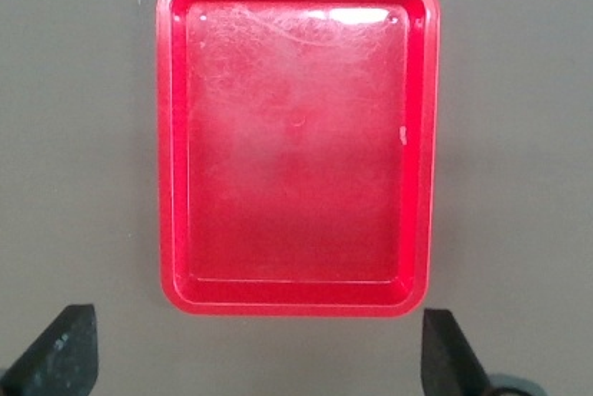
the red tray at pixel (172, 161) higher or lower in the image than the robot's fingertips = Higher.
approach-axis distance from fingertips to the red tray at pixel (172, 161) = 0.372 m.
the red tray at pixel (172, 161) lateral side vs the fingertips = Left.
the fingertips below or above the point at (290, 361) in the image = Above.
